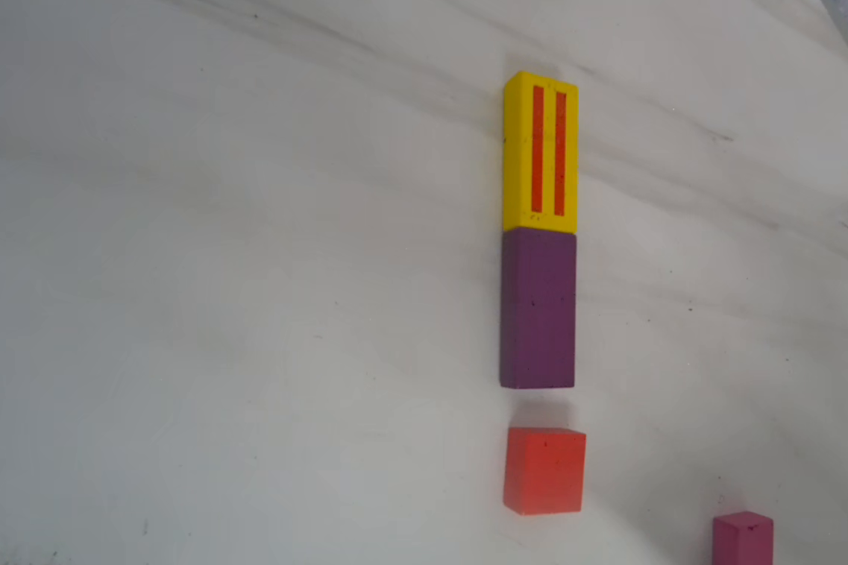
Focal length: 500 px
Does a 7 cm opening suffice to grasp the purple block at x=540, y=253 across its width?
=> yep
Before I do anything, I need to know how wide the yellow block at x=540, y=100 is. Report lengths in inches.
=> roughly 1.2 in
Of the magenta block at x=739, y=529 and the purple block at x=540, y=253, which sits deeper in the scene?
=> the magenta block
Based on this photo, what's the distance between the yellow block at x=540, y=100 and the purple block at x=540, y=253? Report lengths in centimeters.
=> roughly 5.7 cm
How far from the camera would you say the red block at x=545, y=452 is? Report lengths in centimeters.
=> roughly 19.8 cm
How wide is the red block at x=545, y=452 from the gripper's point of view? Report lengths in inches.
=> roughly 1.2 in
